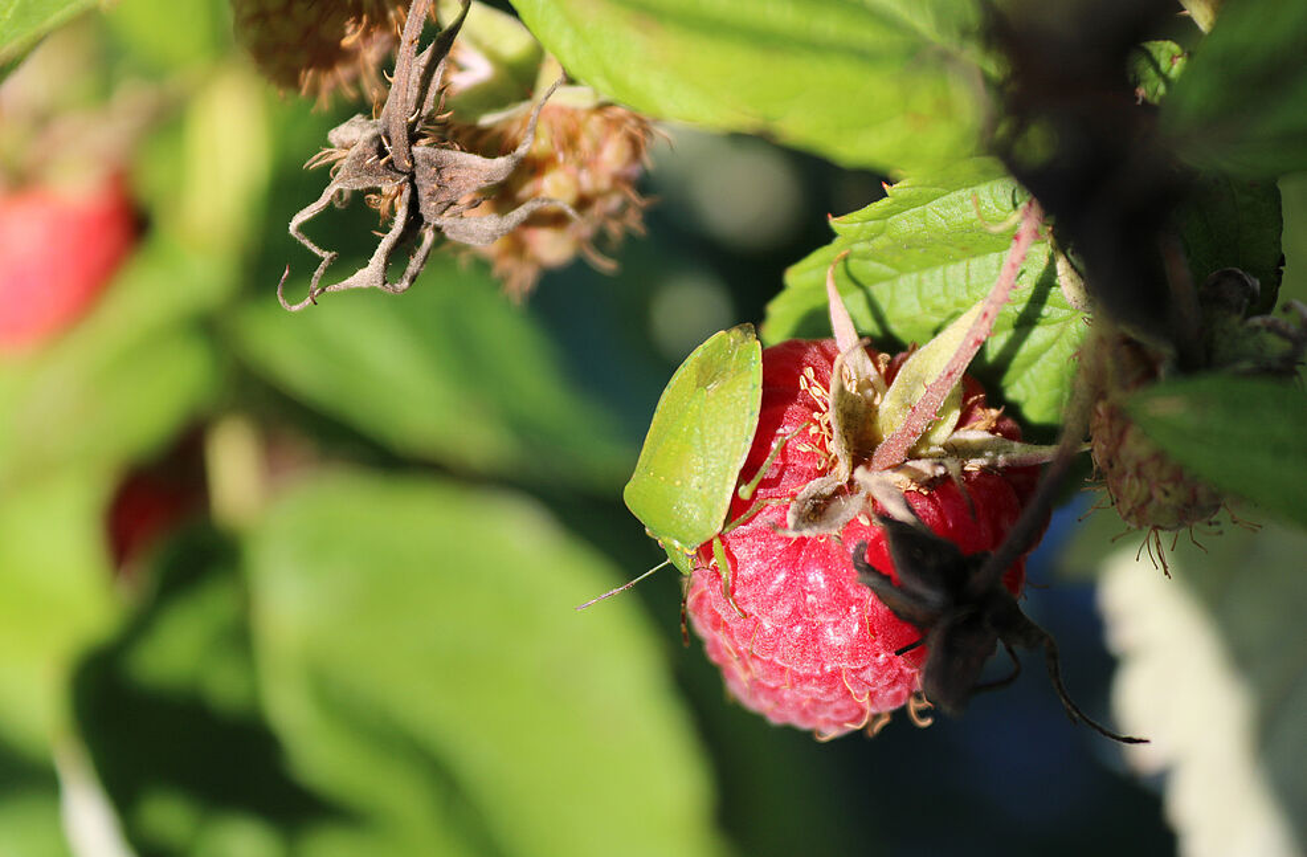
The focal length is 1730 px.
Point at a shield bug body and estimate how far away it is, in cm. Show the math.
Location: (699, 444)
Endpoints: (665, 550), (742, 325)
Apparent size = √((742 - 665)² + (550 - 325)²) = 238 px
Actual size ≈ 1.2 cm
Distance from the camera = focal length × actual size / apparent size = 1730 × 1.2 / 238 = 8.7 cm
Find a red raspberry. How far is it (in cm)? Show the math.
Location: (815, 578)
Endpoints: (775, 721), (906, 355)
Apparent size = √((906 - 775)² + (721 - 355)²) = 389 px
Actual size ≈ 2.1 cm
Distance from the camera = focal length × actual size / apparent size = 1730 × 2.1 / 389 = 9.3 cm
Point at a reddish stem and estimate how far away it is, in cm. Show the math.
Location: (964, 352)
Endpoints: (887, 469), (1041, 212)
Apparent size = √((1041 - 887)² + (469 - 212)²) = 300 px
Actual size ≈ 1.5 cm
Distance from the camera = focal length × actual size / apparent size = 1730 × 1.5 / 300 = 8.7 cm
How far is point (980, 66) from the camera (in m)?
0.069
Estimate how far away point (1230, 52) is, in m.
0.068
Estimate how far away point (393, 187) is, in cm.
8.9
